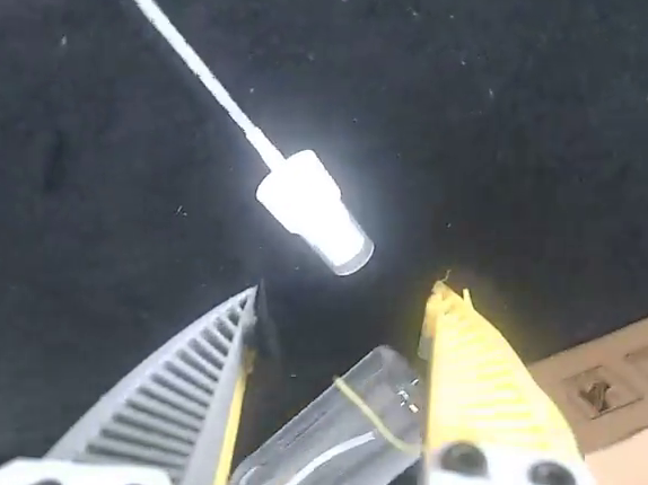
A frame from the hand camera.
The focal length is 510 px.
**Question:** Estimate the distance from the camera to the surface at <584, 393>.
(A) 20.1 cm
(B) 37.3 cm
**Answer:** (A) 20.1 cm

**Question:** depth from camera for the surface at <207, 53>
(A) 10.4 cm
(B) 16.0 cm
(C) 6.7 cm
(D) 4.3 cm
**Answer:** (B) 16.0 cm

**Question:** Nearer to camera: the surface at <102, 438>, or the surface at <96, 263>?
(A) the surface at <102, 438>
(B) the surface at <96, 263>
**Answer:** (A) the surface at <102, 438>

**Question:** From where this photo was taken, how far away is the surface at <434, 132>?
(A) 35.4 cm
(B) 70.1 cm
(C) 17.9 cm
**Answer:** (C) 17.9 cm

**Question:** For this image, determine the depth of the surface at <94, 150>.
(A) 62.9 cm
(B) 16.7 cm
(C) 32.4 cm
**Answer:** (B) 16.7 cm

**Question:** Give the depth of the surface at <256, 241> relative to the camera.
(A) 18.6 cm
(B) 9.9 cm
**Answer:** (A) 18.6 cm

